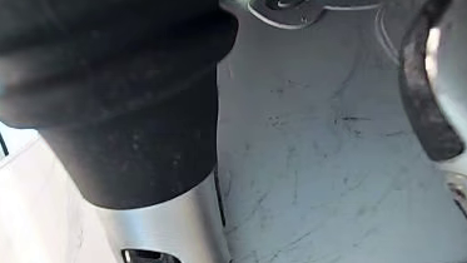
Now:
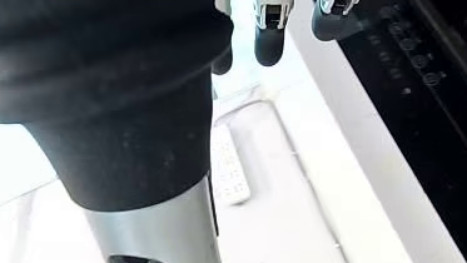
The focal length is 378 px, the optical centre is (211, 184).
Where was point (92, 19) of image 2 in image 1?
on the gripper
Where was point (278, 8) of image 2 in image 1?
moved
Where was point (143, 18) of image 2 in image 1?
on the gripper
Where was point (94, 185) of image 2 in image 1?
on the gripper
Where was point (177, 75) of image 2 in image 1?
on the gripper
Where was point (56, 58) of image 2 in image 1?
on the gripper
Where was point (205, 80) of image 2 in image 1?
on the gripper
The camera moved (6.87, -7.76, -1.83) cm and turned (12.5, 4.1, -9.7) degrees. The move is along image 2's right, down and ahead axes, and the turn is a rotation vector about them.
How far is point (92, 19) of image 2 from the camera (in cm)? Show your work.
Match in image 1: it moves with the camera, so can't triangulate
Estimated depth ≈ 4.8 cm
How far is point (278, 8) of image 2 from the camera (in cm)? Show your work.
Match in image 1: it moved, so can't triangulate
Estimated depth ≈ 16.9 cm
